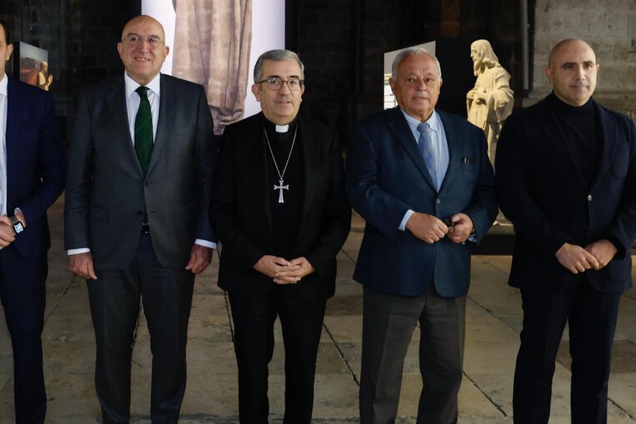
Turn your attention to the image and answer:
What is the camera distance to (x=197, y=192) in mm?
3173

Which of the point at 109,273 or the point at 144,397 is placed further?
the point at 144,397

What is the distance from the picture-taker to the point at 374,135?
10.1ft

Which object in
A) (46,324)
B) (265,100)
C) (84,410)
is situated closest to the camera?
(265,100)

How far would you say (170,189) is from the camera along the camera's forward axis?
3.08 m

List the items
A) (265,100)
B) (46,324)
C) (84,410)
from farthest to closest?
(46,324) > (84,410) > (265,100)

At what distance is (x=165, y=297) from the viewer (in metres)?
3.12

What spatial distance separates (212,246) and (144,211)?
0.26m

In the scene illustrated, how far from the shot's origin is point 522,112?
9.90 ft

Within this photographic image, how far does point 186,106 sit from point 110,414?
1.07 meters

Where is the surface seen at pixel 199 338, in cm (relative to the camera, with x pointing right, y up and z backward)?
(-63, -67, -492)

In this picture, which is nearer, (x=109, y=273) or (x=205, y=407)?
(x=109, y=273)

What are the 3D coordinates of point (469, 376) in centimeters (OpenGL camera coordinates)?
(68, -74, -428)

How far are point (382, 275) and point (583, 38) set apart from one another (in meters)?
9.19

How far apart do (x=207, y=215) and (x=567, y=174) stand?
46.2 inches

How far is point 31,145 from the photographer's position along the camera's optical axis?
3086mm

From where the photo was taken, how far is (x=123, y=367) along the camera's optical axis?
315 centimetres

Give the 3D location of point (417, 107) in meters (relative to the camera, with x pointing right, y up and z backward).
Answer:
(0.32, 0.34, -3.05)

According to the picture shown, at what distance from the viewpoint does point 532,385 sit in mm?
3108

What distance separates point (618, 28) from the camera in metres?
11.5

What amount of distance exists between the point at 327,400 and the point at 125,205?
4.43 ft

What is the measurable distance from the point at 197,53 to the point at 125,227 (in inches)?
328

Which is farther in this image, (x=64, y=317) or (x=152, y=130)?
(x=64, y=317)
